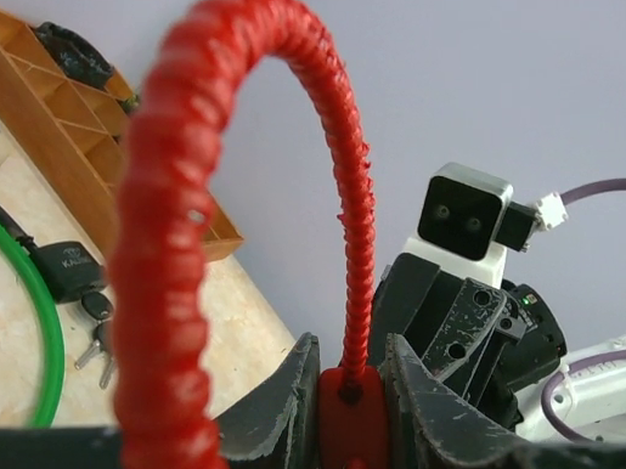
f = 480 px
Question: Please find the distance between the small red padlock at [353, 427] and the gripper's fingertips. [meters]
Answer: roughly 0.038 meters

